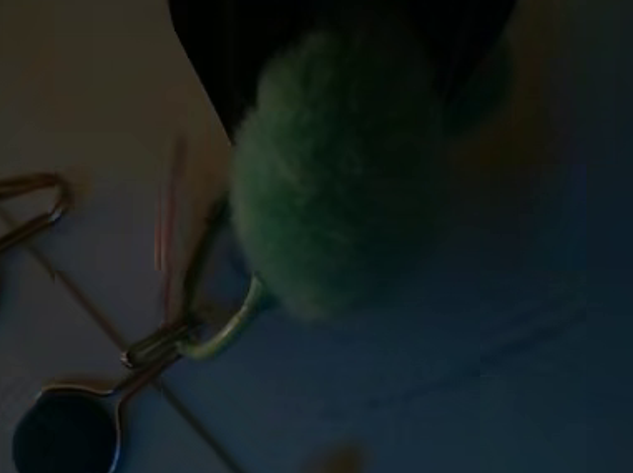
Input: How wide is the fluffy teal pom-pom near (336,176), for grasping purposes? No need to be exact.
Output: roughly 2 cm
